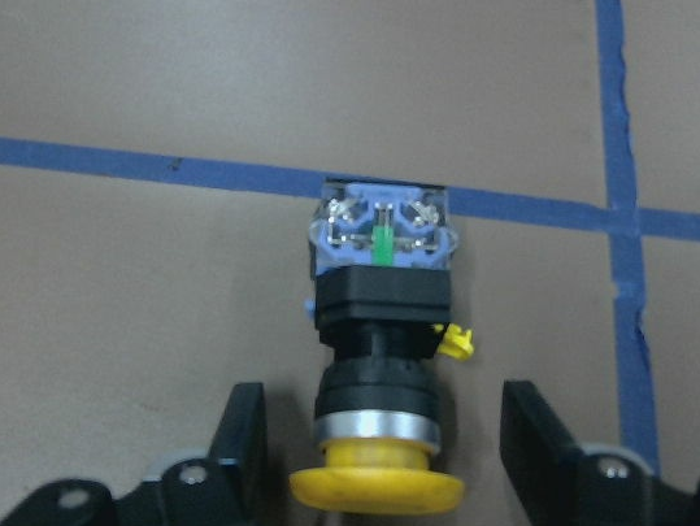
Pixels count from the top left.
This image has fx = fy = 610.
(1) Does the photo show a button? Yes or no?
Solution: yes
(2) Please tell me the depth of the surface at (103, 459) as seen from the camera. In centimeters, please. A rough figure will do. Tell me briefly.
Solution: Roughly 15 cm.
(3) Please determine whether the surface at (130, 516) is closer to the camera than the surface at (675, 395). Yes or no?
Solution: yes
